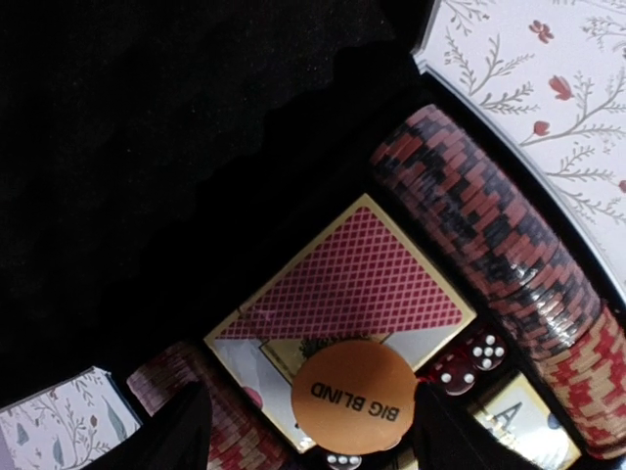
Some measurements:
[INFO] point (558, 77) depth value: 0.137 m
[INFO] less depth (point (85, 250) vs point (241, 436)): Point (85, 250)
[INFO] range to point (316, 26): 0.078 m
[INFO] depth to point (372, 313): 0.119 m
[INFO] range delta point (463, 292) minus point (516, 267): 0.020 m
